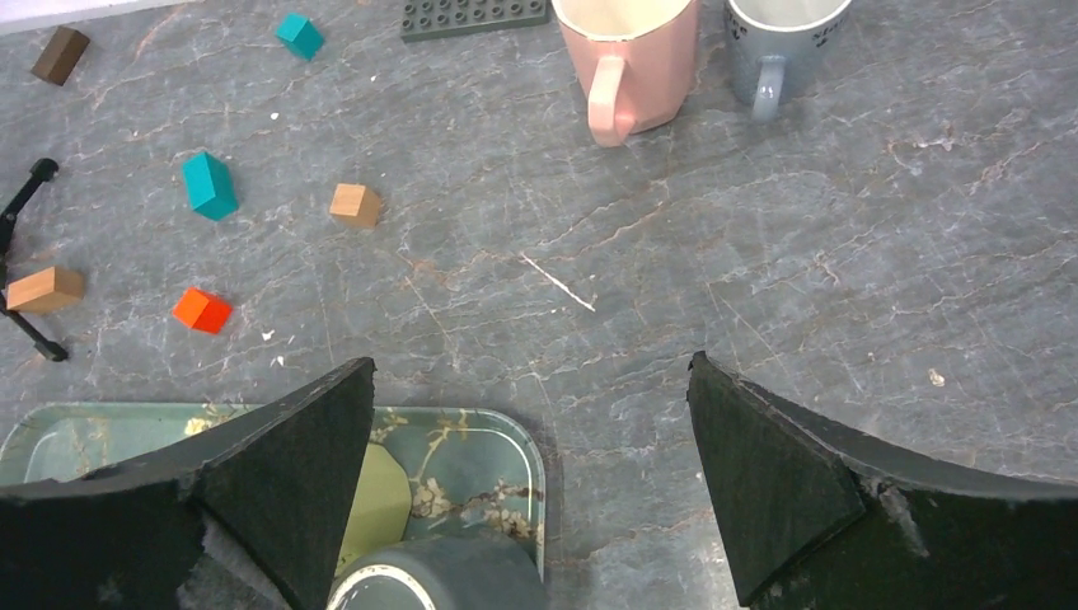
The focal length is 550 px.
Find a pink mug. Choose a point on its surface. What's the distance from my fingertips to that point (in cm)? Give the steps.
Where the fingertips would meet: pixel (530, 368), depth ≈ 15.0 cm
Pink mug: pixel (631, 37), depth ≈ 28.6 cm
Forward = object depth − fingertip depth = 28.6 − 15.0 = 13.6 cm
Right of the fingertips ≈ 5.1 cm
Down from the fingertips ≈ -15.8 cm
Straight-line distance = √(forward² + right² + down²) = √(13.6² + 5.1² + (-15.8)²) = 21.5 cm
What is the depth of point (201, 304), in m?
0.419
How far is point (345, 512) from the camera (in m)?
0.126
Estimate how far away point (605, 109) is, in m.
0.296
